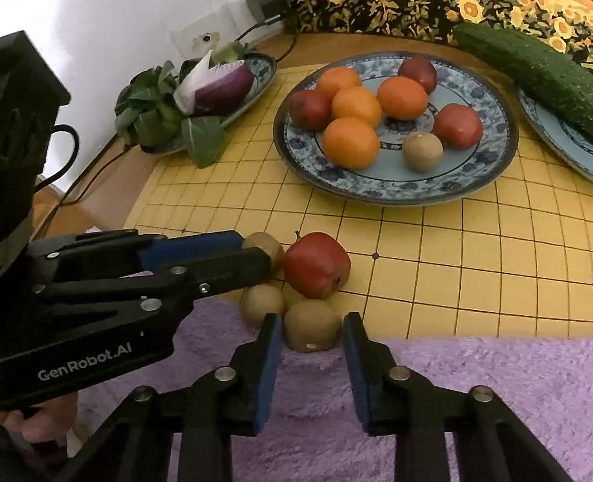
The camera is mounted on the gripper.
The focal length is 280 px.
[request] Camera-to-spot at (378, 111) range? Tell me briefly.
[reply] It's roughly 16.0 cm from the lens.
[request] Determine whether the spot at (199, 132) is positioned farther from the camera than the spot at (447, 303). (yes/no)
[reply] Yes
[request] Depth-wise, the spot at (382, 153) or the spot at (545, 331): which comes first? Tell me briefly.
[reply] The spot at (545, 331) is nearer.
